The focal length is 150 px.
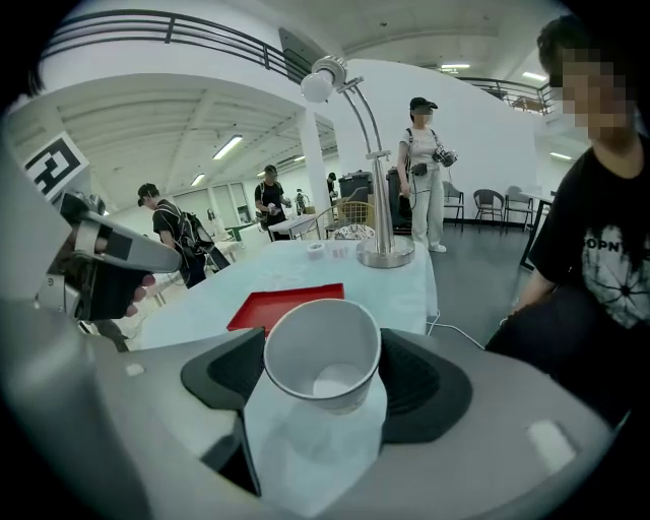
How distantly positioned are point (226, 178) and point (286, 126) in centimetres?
302.2

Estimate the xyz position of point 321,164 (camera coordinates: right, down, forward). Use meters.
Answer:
(-0.030, -1.576, 2.400)

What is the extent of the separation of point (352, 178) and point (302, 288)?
240.5cm

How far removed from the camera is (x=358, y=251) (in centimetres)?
38.6

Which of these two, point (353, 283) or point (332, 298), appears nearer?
point (332, 298)

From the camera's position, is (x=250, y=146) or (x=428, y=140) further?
(x=250, y=146)

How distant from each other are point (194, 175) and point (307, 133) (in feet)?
13.25

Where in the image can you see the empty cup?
(324, 354)

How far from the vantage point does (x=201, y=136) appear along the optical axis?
200.8cm

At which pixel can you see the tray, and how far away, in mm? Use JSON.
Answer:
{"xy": [284, 308], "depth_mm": 262}

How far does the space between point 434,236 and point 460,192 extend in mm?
1426

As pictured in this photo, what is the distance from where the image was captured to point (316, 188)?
2.51 meters

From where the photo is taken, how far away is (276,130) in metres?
2.83

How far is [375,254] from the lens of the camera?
0.35 m

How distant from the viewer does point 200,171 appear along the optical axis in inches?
140.80

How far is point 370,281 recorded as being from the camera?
0.29 metres

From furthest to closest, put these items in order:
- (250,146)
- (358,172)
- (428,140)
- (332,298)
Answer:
(250,146), (358,172), (428,140), (332,298)

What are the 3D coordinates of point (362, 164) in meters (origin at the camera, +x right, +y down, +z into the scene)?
(0.731, -1.731, 2.592)

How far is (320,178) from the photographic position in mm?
2411
